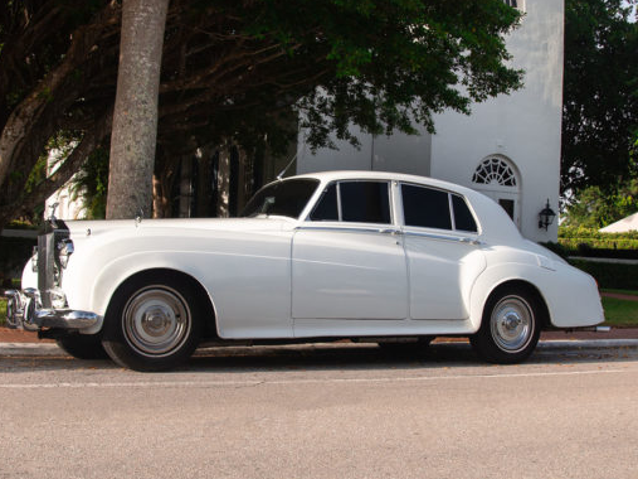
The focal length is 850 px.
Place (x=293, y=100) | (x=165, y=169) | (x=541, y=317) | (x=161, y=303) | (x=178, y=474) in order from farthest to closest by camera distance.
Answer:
(x=165, y=169), (x=293, y=100), (x=541, y=317), (x=161, y=303), (x=178, y=474)

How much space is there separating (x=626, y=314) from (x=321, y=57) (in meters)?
7.29

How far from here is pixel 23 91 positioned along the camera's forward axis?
16242 mm

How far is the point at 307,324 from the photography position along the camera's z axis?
7920 mm

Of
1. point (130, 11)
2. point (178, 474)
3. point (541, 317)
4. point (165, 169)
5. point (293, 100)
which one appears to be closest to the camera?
point (178, 474)

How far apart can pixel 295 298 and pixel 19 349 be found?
9.90ft

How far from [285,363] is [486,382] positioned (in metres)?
2.10

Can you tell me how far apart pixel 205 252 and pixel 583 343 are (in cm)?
611

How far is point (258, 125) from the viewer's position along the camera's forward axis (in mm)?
21085

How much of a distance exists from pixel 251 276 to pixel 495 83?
1188 cm

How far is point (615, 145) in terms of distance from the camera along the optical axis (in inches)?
1356

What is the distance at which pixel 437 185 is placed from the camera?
360 inches

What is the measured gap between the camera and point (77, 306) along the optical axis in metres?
7.17

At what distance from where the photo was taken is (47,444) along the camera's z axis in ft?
15.9

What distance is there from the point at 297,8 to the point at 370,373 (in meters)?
7.53

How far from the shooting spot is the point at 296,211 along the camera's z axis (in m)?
8.30

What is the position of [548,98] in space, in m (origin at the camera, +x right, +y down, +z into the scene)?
(7.33, -4.50, 27.48)

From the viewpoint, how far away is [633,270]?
27.1 m

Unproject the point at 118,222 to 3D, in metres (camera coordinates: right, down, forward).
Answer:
(-1.82, -0.15, 7.63)

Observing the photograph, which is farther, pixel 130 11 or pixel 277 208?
pixel 130 11

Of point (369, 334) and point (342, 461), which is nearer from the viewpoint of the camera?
point (342, 461)

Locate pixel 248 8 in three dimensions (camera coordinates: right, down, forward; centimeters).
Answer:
(-118, -387, 1415)

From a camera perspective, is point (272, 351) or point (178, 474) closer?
point (178, 474)
